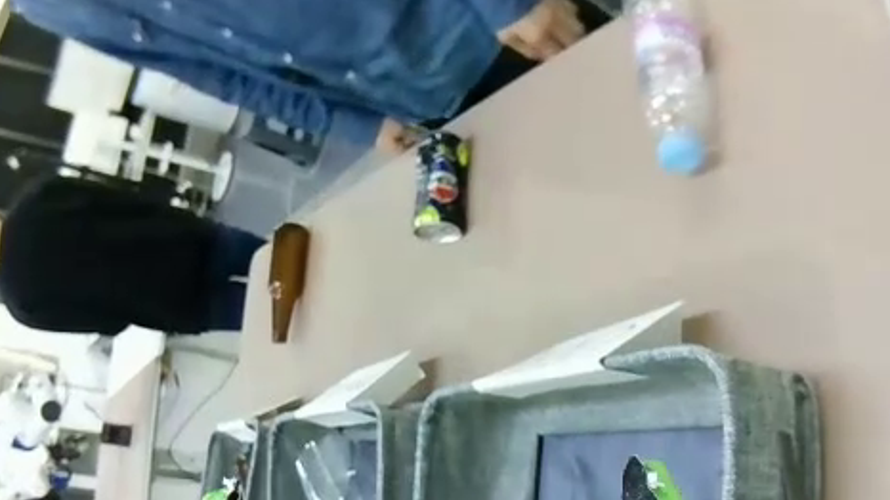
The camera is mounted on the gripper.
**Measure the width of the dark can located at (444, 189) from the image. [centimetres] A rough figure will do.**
Probably around 6 centimetres.

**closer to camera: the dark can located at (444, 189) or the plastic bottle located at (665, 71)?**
Closer: the plastic bottle

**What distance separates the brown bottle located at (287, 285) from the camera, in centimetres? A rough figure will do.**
108 centimetres or so.

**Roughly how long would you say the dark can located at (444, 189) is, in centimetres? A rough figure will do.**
Approximately 12 centimetres.

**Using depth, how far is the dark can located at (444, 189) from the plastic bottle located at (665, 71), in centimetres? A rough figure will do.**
Around 30 centimetres.

